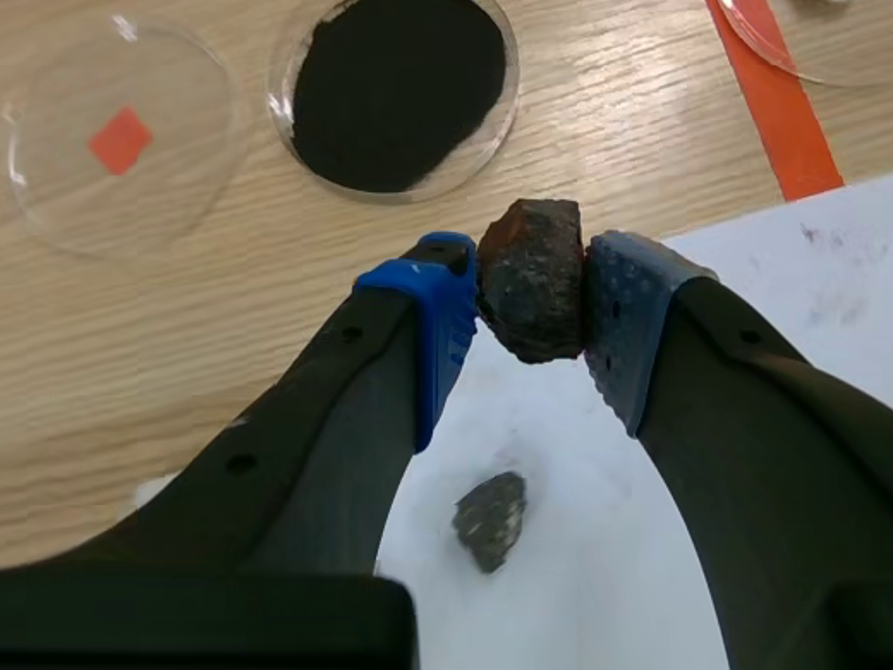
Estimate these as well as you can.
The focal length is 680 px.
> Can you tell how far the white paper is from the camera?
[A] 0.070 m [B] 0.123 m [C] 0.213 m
C
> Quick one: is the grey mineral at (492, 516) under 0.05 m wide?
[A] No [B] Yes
B
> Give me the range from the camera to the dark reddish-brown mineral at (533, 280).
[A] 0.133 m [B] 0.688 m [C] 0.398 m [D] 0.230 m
A
